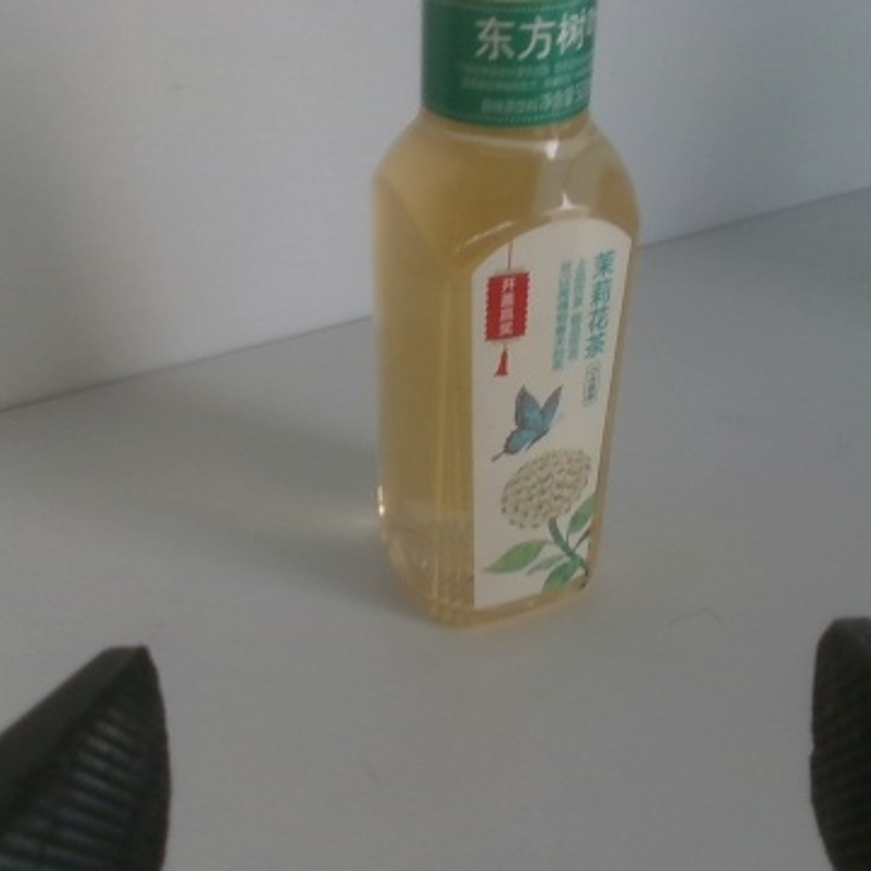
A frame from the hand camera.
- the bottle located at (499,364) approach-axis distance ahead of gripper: 164 millimetres
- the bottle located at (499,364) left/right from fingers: right: 6 millimetres
